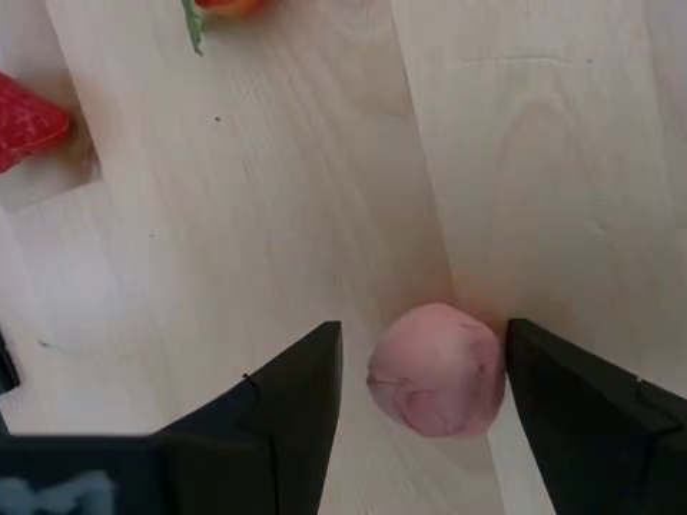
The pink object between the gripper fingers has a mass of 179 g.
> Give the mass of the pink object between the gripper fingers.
The pink object has a mass of 179 g.
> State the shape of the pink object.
Roughly round, like a ball
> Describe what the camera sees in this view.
Two black gripper fingers reach in from the bottom, with a rounded pink object between them on a pale wooden surface. Part of a bright red item shows at the left edge, and an orange-red item with a green leafy piece is cut off at the top.
